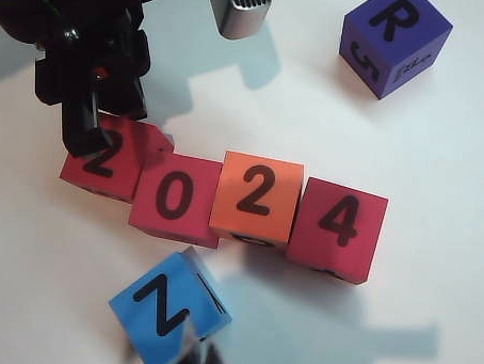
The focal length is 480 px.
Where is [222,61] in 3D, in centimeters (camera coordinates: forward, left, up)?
(38.3, 1.6, 9.6)

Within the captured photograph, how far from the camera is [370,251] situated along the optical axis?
28.6cm

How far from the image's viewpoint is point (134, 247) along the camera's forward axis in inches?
13.87

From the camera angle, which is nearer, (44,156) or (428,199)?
(428,199)

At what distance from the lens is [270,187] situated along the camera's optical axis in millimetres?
301

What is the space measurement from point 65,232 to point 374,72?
0.252 meters

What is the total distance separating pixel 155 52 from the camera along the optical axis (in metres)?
0.392

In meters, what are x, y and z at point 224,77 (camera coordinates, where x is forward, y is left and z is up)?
(0.380, 0.014, 0.082)

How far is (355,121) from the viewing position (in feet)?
1.178

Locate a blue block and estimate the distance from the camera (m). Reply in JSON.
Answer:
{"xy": [167, 308], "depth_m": 0.289}

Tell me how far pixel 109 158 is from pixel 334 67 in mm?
182

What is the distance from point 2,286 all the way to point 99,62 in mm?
206

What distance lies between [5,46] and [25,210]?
0.477 feet

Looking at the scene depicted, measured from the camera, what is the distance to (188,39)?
1.284 ft

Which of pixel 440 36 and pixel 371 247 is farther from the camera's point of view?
pixel 440 36

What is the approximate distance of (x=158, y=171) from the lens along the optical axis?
0.312 meters

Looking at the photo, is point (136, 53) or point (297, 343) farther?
point (297, 343)

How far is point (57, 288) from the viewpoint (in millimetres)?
350
